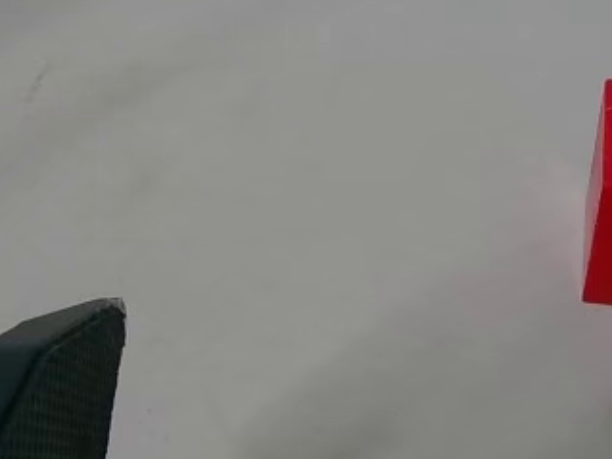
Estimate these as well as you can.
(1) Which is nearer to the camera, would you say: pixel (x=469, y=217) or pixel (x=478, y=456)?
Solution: pixel (x=478, y=456)
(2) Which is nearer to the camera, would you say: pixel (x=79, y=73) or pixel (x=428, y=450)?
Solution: pixel (x=428, y=450)
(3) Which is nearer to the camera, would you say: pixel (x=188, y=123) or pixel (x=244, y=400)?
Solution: pixel (x=244, y=400)
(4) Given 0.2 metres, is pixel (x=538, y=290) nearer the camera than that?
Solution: yes
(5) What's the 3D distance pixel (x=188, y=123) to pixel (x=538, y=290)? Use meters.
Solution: approximately 0.10 metres
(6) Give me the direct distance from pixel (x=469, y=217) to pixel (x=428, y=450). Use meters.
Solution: approximately 0.06 metres
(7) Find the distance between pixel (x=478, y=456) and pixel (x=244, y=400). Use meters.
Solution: approximately 0.05 metres
